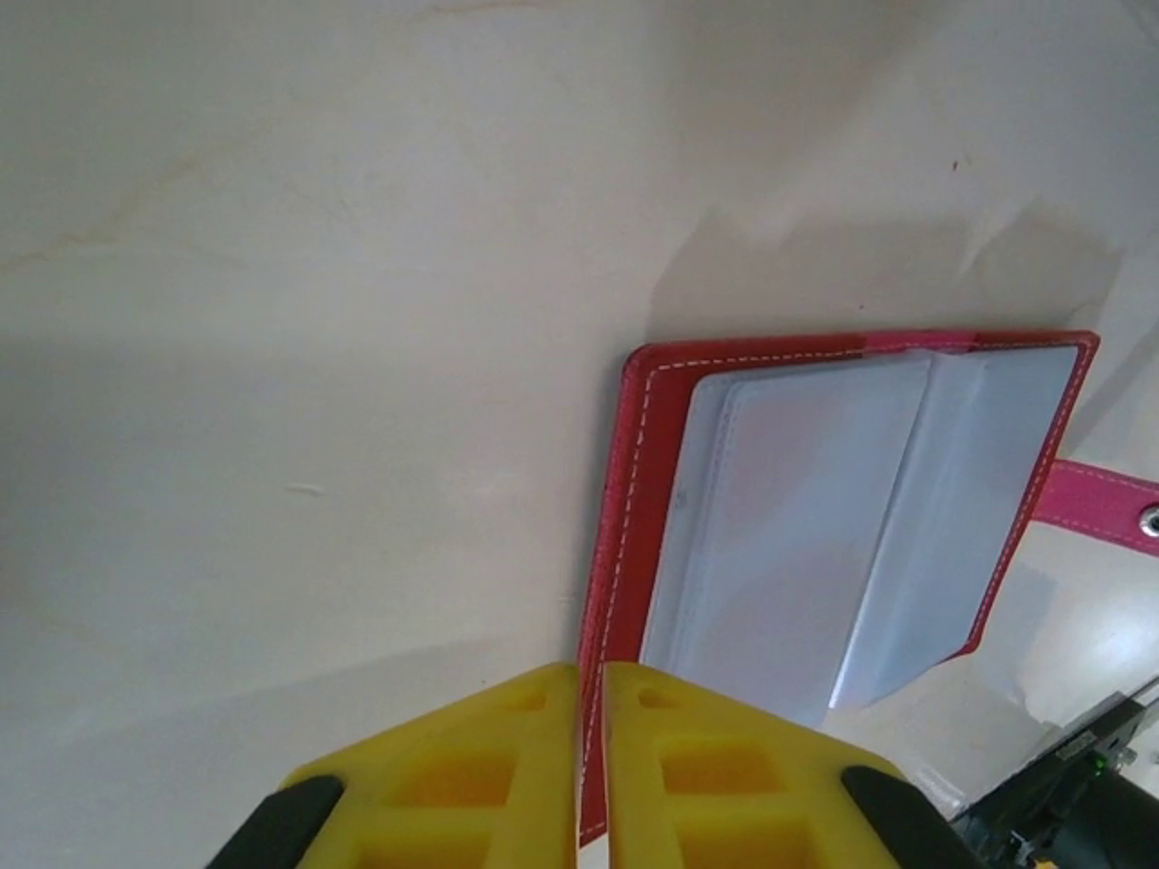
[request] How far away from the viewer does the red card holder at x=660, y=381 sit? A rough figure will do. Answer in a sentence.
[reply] It's 0.11 metres away.
